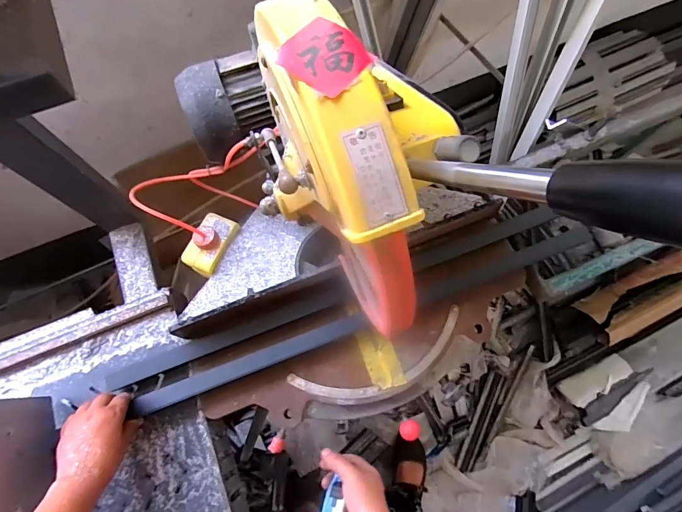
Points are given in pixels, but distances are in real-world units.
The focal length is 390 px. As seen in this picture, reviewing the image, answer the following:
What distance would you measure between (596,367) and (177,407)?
1.257 m

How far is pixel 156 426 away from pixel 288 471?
0.674 meters

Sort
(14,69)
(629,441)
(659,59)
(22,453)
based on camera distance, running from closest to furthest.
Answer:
(14,69) < (22,453) < (629,441) < (659,59)

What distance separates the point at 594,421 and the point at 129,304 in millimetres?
1320

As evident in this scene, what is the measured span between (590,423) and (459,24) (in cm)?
121.7

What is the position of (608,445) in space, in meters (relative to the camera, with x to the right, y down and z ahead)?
(0.824, 0.579, 1.220)

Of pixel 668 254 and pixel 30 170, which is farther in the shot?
pixel 668 254

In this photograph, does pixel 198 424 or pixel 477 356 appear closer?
pixel 198 424

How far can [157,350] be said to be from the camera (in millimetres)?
659

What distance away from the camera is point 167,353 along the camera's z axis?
0.636 meters

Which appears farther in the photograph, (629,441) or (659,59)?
(659,59)

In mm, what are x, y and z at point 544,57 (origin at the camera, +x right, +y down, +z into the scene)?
(355, -346, 665)

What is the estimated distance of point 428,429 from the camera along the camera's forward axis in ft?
4.093

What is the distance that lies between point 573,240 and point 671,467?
1045mm

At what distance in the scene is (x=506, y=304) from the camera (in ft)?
4.337

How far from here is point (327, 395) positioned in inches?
24.60

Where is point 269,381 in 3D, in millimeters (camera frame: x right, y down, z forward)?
(-112, 196, 634)

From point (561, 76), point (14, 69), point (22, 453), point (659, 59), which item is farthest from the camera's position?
point (659, 59)

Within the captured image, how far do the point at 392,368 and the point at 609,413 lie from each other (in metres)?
0.998

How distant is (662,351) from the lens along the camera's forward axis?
1.294 meters

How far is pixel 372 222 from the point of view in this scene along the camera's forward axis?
24.4cm

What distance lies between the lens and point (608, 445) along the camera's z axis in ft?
4.004

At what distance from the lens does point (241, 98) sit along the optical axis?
0.552 meters
